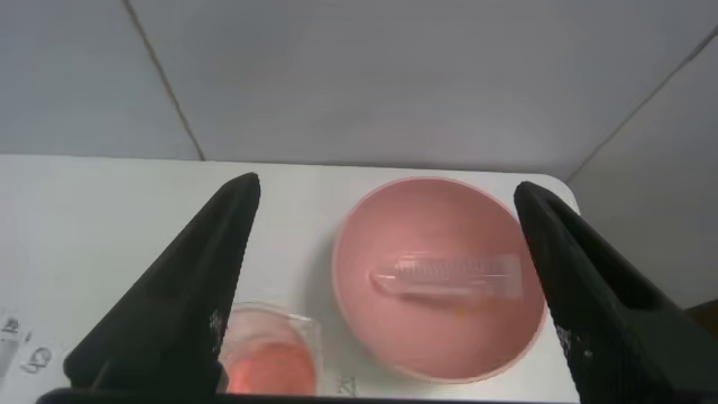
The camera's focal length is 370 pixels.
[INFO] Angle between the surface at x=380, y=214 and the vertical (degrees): 24 degrees
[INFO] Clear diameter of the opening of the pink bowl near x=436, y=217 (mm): 140mm
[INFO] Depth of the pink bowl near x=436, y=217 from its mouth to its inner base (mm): 69mm
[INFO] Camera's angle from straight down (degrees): 31 degrees
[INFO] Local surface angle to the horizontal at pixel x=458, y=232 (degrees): 55 degrees
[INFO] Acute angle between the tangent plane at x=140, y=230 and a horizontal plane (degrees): 0 degrees
